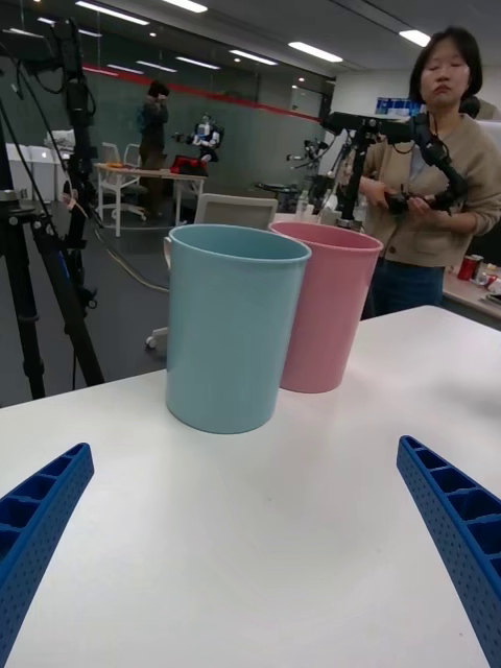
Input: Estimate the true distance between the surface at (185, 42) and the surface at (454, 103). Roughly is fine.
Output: 4.7 m
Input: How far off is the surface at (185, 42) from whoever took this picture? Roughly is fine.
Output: Estimated at 4.8 m.
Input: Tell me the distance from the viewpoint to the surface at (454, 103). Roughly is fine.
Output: I'd estimate 1.2 m.
